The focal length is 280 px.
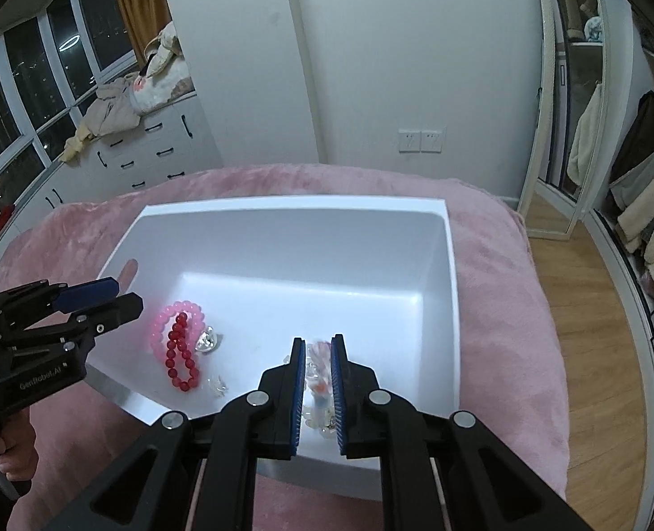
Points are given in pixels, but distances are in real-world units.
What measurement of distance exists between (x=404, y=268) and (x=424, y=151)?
947mm

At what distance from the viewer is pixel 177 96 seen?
3.327 feet

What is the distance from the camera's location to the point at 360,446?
0.063m

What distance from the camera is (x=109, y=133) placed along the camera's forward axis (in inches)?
41.84

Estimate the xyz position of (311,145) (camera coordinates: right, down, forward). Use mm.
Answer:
(-50, -421, 900)

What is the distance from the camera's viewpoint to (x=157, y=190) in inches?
18.08

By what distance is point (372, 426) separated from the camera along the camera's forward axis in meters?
0.068

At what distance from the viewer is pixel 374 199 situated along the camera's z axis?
0.193 m

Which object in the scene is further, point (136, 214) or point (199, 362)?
point (136, 214)

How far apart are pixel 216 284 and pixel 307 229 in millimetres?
144

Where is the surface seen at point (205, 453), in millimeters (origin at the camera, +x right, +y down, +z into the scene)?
(-35, 54, 60)

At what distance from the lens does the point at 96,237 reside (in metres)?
0.409

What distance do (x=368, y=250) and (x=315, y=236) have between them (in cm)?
4.4

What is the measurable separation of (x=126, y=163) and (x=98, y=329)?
1.802 metres

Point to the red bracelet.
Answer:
(182, 357)

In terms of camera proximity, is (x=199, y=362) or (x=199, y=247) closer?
(x=199, y=362)

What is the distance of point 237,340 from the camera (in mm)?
247

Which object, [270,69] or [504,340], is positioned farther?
[270,69]
